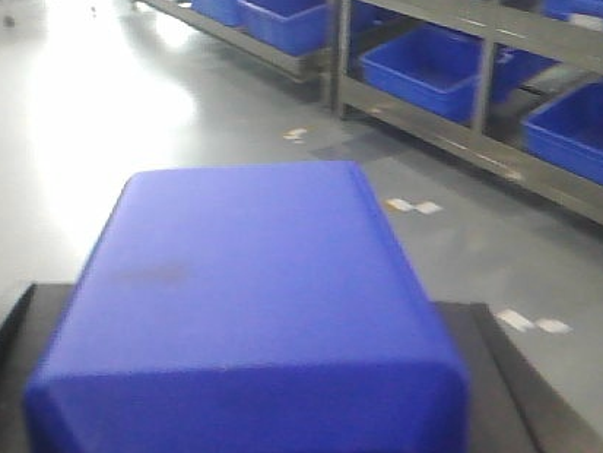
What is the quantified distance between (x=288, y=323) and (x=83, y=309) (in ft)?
0.078

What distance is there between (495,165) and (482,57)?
0.323m

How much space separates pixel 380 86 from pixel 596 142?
718mm

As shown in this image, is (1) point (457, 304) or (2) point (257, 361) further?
(1) point (457, 304)

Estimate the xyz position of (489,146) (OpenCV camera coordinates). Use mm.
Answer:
(563, -242, 2243)

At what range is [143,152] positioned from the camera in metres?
2.495

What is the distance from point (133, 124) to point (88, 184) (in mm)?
485

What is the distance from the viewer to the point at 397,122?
2.519 metres

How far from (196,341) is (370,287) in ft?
0.072

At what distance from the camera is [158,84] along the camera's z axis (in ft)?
10.090

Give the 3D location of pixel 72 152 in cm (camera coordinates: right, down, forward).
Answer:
(-80.6, -25.9, 247.8)

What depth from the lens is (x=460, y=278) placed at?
6.194 ft

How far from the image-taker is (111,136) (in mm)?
2611

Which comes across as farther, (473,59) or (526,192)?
(473,59)

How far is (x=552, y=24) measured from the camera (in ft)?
6.384

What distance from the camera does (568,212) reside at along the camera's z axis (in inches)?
87.01

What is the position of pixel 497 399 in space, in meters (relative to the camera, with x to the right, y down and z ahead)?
(0.023, 0.020, 0.090)

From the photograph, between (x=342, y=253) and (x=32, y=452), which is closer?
(x=32, y=452)

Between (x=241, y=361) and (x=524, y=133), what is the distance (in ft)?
7.383

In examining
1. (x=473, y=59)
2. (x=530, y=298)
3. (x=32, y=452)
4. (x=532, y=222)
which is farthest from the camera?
(x=473, y=59)

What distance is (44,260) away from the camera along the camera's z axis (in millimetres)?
1897

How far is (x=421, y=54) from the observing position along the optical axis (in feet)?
8.805

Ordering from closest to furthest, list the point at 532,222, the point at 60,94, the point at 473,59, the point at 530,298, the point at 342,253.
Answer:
the point at 342,253
the point at 530,298
the point at 532,222
the point at 473,59
the point at 60,94
